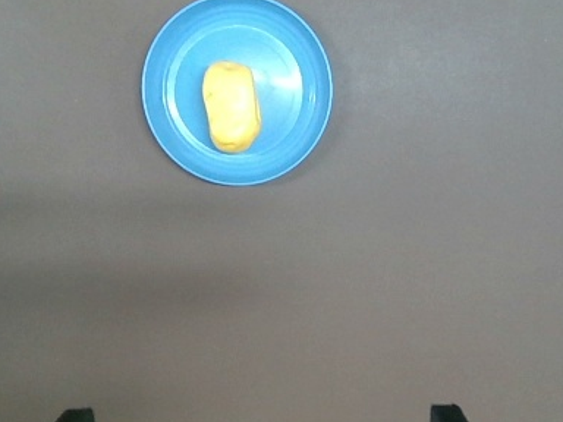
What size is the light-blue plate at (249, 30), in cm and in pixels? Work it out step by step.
Actual span ≈ 19.4 cm
Opposite edges: (169, 21), (304, 155)
Apparent span = √((304 - 169)² + (155 - 21)²) = 190 px
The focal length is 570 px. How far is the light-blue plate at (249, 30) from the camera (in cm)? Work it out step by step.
Distance = focal length × actual span / apparent span = 570 × 19.4 / 190 = 58.2 cm
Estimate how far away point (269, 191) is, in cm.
62.9
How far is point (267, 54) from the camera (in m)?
0.600
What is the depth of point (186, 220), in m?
0.632
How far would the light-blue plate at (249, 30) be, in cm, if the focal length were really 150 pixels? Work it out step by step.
Distance = focal length × actual span / apparent span = 150 × 19.4 / 190 = 15.3 cm
